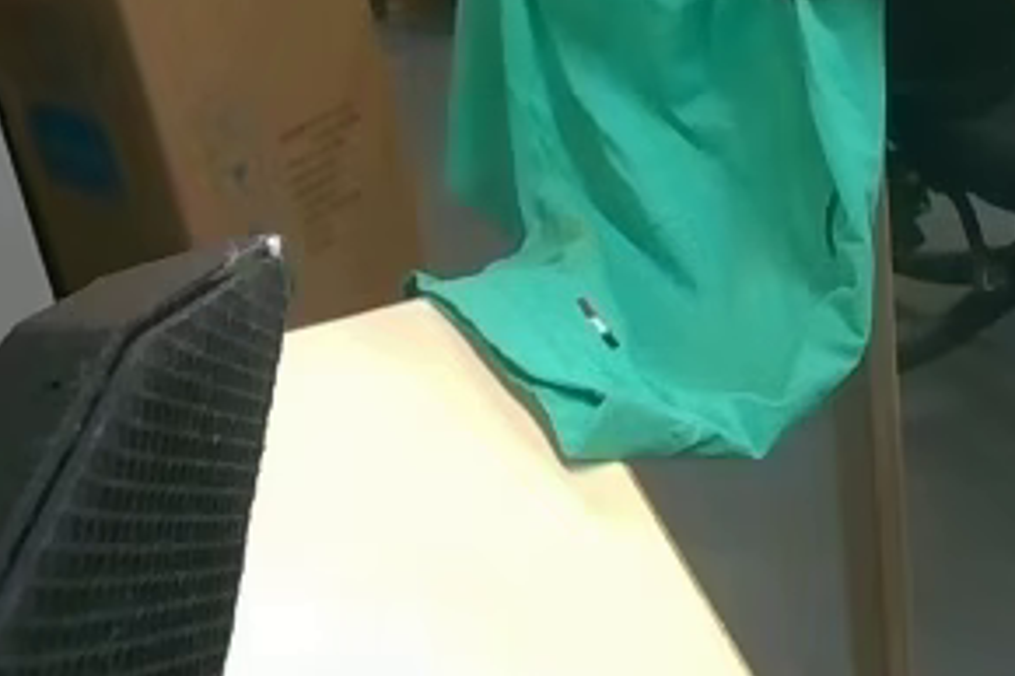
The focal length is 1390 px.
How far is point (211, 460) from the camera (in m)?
0.087
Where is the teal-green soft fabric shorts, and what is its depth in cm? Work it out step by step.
Pixel: (677, 117)
Edge pixels: (455, 42), (883, 89)
Span in pixels = √((883 - 455)² + (89 - 42)²) = 431 px
Actual span ≈ 17.1 cm
Depth = focal length · actual span / span in pixels = 1390 · 17.1 / 431 = 55.1 cm
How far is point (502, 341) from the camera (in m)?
0.497
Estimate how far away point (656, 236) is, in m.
0.527
